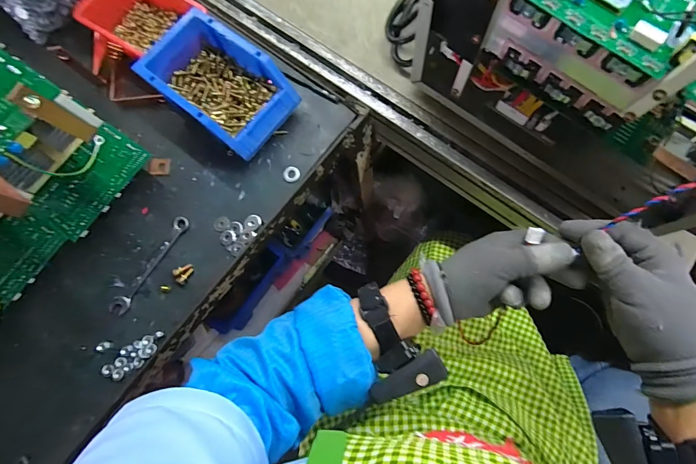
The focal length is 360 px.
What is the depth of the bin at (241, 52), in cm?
44.6
